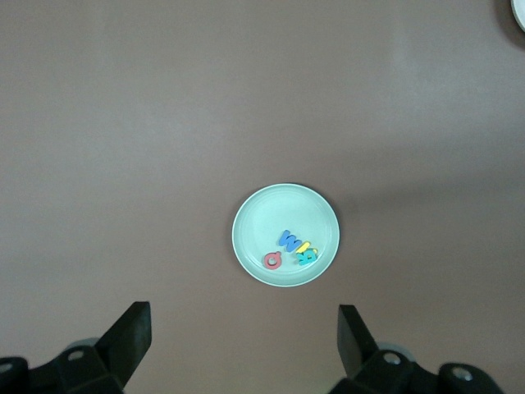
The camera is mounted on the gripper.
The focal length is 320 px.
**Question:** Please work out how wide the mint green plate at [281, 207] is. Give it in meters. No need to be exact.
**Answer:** I'd estimate 0.20 m.

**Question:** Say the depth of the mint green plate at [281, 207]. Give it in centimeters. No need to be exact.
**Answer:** Depth: 60 cm.

